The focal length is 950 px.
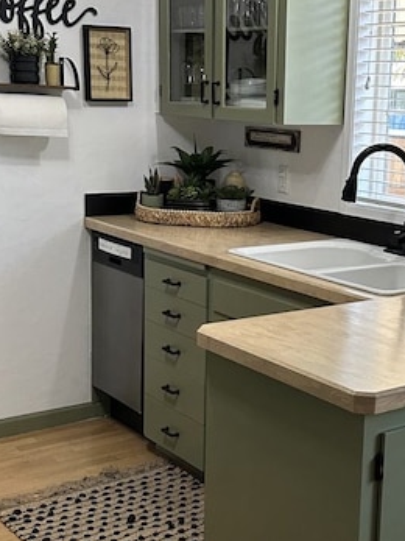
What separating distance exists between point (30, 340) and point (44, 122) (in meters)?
0.92

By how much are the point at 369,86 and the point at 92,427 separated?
1.86 meters

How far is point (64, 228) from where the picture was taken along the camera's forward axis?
4.08m

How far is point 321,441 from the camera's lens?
190cm

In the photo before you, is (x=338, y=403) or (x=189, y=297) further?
(x=189, y=297)

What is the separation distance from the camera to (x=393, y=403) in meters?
1.78

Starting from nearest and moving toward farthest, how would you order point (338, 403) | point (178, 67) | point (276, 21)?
point (338, 403), point (276, 21), point (178, 67)

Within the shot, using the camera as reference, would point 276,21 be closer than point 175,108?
Yes

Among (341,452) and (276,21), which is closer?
(341,452)

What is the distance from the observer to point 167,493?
3437 millimetres

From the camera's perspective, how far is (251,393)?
210 centimetres

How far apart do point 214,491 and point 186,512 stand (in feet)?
3.50

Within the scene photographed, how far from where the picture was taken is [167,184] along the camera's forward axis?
4.21m

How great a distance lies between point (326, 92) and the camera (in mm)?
3517

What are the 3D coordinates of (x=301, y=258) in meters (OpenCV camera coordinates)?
(0.35, -0.04, 3.36)

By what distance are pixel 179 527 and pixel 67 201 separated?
154 cm

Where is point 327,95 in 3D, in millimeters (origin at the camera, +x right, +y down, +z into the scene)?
(466, -645, 3522)

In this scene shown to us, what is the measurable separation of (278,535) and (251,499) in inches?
4.4

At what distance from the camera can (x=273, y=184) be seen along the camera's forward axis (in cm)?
398

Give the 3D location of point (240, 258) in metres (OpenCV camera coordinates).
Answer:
(0.13, -0.04, 3.21)

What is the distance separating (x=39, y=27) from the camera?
12.7 feet

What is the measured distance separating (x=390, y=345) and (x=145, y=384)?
6.04ft

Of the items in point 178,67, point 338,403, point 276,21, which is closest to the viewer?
point 338,403
